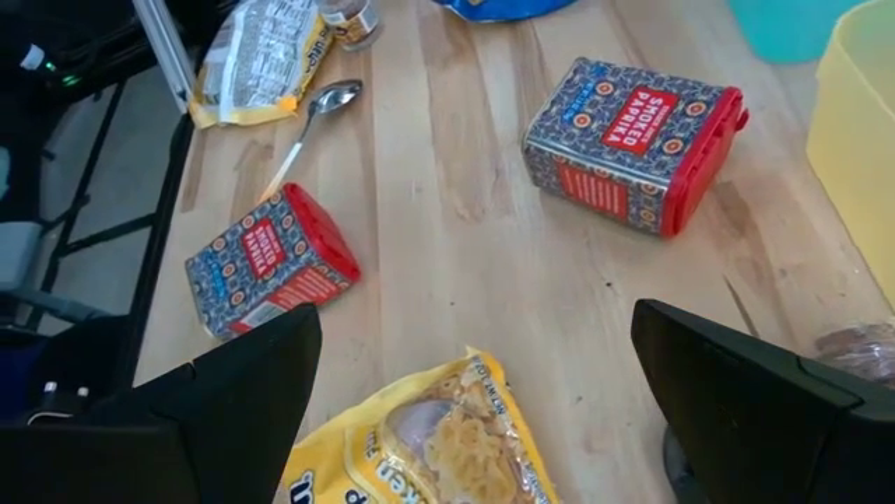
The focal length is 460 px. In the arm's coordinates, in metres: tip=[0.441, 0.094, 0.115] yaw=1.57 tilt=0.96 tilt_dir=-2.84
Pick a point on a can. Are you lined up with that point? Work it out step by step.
Can: at (635, 126)
Going straight down, the gripper lands at: (571, 416)
Offset right in the picture: about 0.053 m
Offset up in the picture: about 0.116 m
Picture right, in the arm's axes = (cos(yaw), sin(yaw)) = (cos(1.57), sin(1.57)) = (0.001, 1.000)
Picture up, in the arm's axes = (-sin(yaw), cos(yaw)) = (-1.000, 0.001)
Move = offset right * picture right + offset up * picture up = 0.053 * (0.001, 1.000) + 0.116 * (-1.000, 0.001) = (-0.116, 0.053) m
Goal = tip + move = (0.441, 0.094) + (-0.116, 0.053) = (0.325, 0.147) m
Distance to move = sqrt((-0.116)^2 + 0.053^2) = 0.128 m
Lined up (within 0.02 m)? 0.128 >= 0.02, so no
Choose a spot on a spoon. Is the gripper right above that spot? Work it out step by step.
Spoon: at (337, 93)
Going straight down, the gripper lands at: (571, 416)
Offset right in the picture: about -0.141 m
Offset up in the picture: about 0.247 m
Picture right, in the arm's axes = (cos(yaw), sin(yaw)) = (cos(1.57), sin(1.57)) = (0.001, 1.000)
Picture up, in the arm's axes = (-sin(yaw), cos(yaw)) = (-1.000, 0.001)
Move = offset right * picture right + offset up * picture up = -0.141 * (0.001, 1.000) + 0.247 * (-1.000, 0.001) = (-0.247, -0.141) m
Goal = tip + move = (0.441, 0.094) + (-0.247, -0.141) = (0.194, -0.047) m
Distance to move = sqrt((-0.247)^2 + (-0.141)^2) = 0.284 m
Lined up (within 0.02 m)? 0.284 >= 0.02, so no
